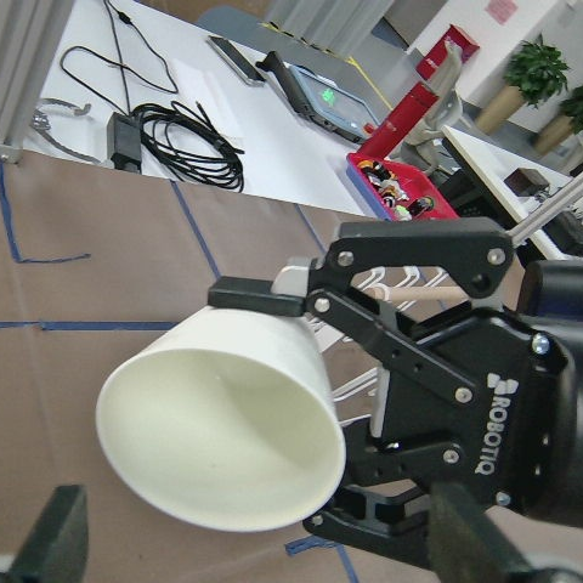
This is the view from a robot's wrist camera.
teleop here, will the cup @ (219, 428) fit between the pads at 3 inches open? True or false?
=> False.
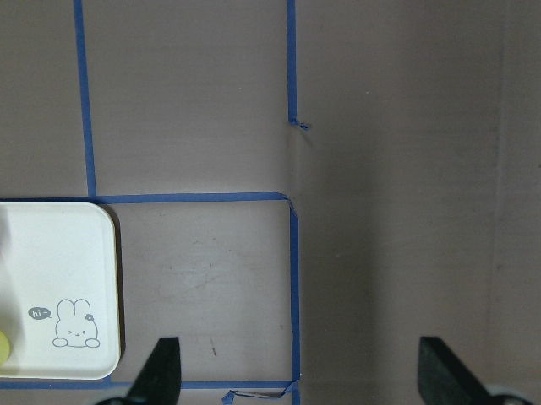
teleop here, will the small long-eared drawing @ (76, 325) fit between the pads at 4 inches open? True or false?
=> True.
